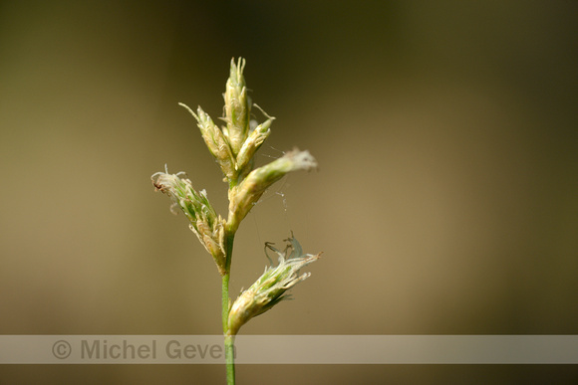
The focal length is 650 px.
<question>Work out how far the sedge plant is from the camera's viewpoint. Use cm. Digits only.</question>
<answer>5</answer>
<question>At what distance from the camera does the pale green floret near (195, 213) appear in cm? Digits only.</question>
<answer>5</answer>
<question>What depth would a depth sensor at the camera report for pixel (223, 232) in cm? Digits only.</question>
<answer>5</answer>
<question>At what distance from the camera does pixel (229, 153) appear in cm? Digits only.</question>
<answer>5</answer>
